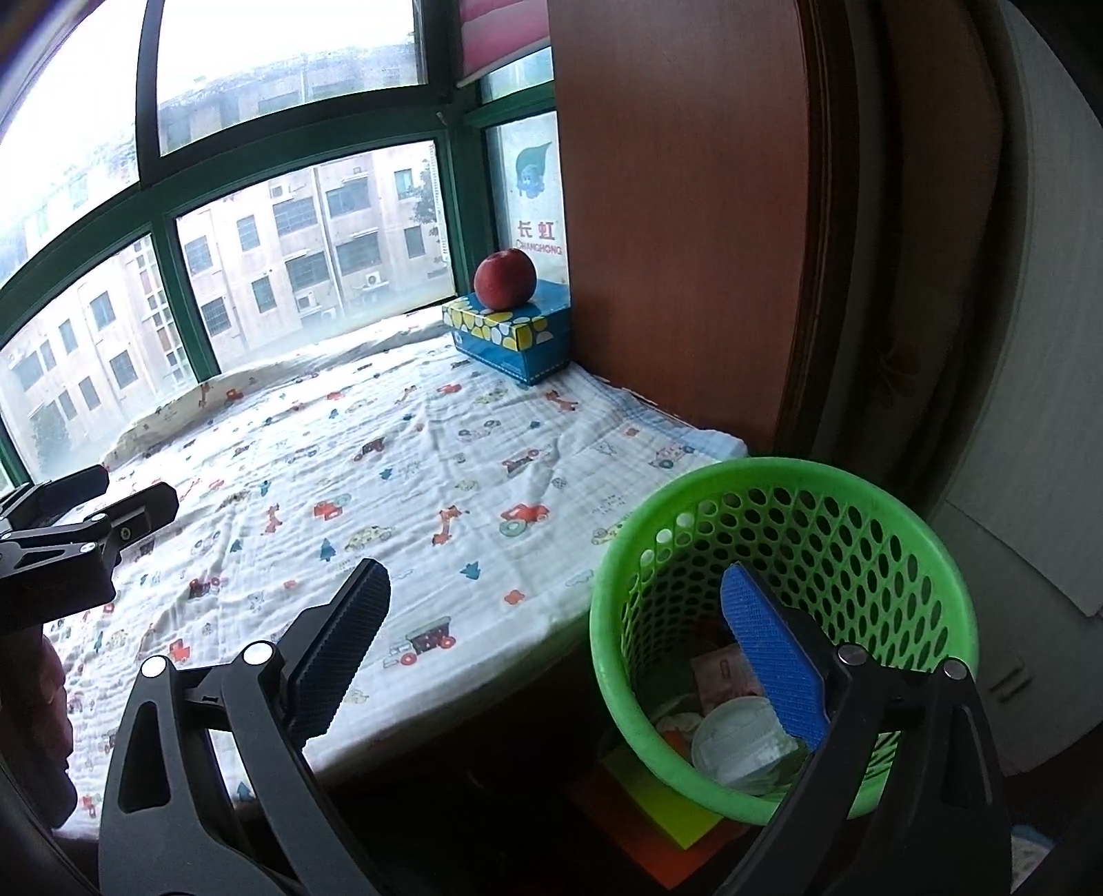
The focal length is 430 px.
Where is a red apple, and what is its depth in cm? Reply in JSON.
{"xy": [507, 275], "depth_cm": 53.5}
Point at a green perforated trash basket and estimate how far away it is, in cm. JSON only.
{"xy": [836, 546], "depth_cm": 30.0}
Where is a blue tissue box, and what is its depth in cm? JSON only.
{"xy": [526, 343], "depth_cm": 52.0}
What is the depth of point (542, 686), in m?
0.28
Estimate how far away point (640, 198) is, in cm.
35.9
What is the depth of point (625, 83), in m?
0.29
